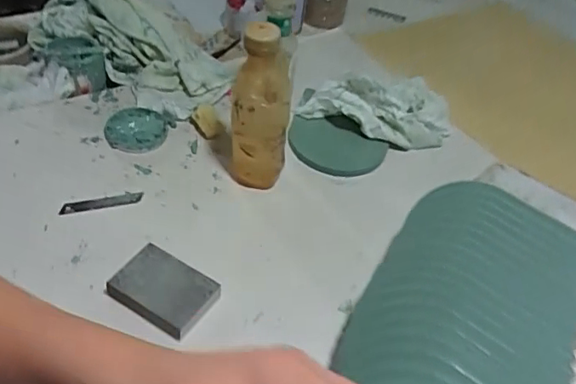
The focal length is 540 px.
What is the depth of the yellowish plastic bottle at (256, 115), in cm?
62.6
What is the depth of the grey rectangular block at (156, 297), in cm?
56.2
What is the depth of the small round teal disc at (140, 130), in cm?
73.7
